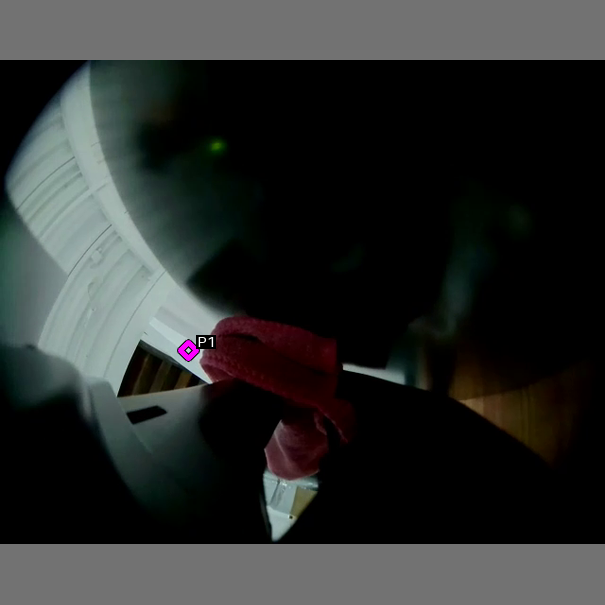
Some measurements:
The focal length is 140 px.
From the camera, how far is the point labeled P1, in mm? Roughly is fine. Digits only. 950
